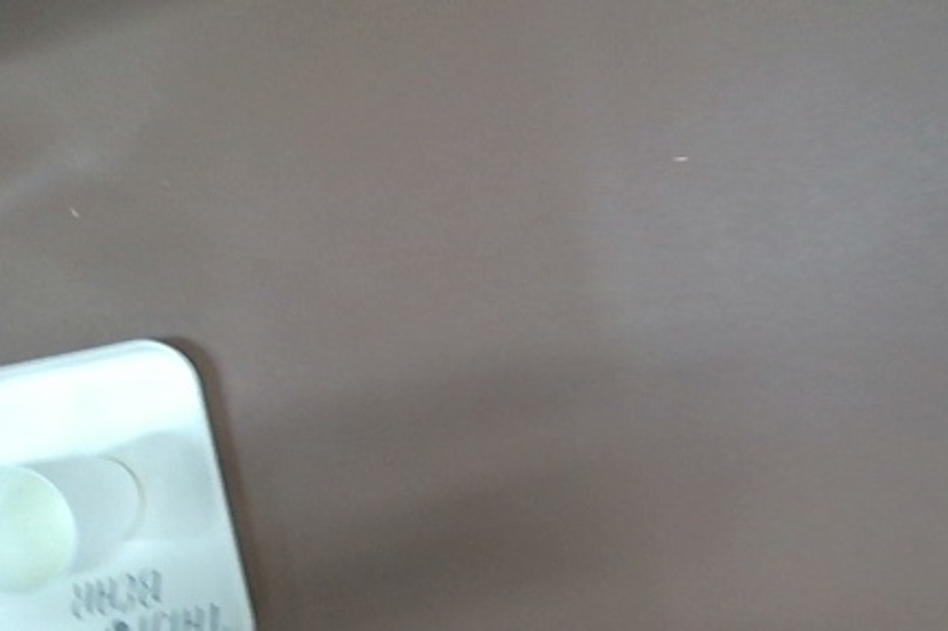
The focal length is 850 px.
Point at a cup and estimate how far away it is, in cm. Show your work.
Position in the image: (27, 525)
Endpoints: (36, 462), (51, 582)
Size in the image = sqrt((51 - 36)^2 + (582 - 462)^2) = 121 px
Real size ≈ 6.8 cm
Depth = focal length * real size / size in the image = 850 * 6.8 / 121 = 47.8 cm
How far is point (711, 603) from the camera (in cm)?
52.4
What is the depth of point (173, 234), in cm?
52.8
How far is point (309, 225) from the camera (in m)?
0.520
